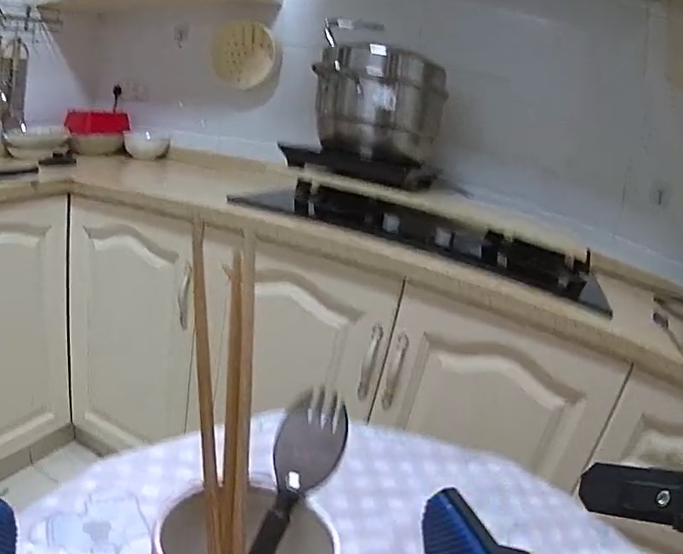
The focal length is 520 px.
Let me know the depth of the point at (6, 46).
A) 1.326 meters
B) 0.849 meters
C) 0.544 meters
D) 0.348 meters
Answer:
A) 1.326 meters
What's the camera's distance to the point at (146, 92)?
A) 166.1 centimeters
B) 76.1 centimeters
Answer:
A) 166.1 centimeters
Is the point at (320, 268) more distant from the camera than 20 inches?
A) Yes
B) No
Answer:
A) Yes
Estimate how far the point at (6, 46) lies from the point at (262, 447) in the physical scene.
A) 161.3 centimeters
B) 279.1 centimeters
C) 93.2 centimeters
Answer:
A) 161.3 centimeters
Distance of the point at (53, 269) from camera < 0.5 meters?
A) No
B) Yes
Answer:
A) No
